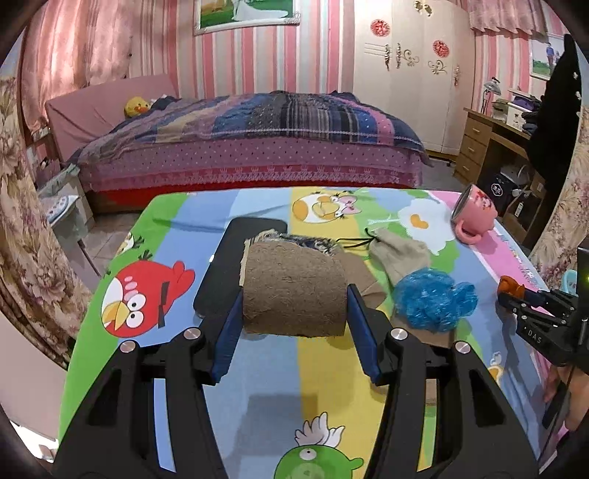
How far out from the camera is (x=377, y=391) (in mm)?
147

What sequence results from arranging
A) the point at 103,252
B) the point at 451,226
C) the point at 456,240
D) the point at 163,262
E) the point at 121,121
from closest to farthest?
the point at 163,262, the point at 456,240, the point at 451,226, the point at 103,252, the point at 121,121

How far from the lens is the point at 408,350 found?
6.4cm

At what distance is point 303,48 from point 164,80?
1768 millimetres

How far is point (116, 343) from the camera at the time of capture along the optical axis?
16.4 cm

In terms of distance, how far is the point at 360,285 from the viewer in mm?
190

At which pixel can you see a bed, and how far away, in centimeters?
[239, 144], 94.0 centimeters

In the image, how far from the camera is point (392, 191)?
384 mm

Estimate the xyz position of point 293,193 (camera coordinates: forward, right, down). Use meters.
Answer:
(0.374, -0.001, -0.067)

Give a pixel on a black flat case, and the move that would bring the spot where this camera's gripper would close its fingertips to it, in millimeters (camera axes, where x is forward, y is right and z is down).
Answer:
(230, 269), offset (104, -68, 2)

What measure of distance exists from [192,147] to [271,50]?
7.016 ft

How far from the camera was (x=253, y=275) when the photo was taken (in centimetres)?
11.6

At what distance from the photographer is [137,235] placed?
0.298 m

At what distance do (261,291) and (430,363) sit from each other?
0.085 m

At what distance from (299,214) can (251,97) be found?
1980 millimetres

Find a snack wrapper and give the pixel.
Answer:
[306,241]

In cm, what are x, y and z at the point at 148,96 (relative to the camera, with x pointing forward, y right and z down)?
(174.4, -157.6, -149.1)

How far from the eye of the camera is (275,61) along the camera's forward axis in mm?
2157

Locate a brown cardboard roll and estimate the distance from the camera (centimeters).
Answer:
(295,291), 11.4 centimeters

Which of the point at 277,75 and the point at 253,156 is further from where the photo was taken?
the point at 277,75

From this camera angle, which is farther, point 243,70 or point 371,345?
point 243,70

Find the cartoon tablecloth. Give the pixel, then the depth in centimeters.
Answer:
(265, 369), 16.8 centimeters
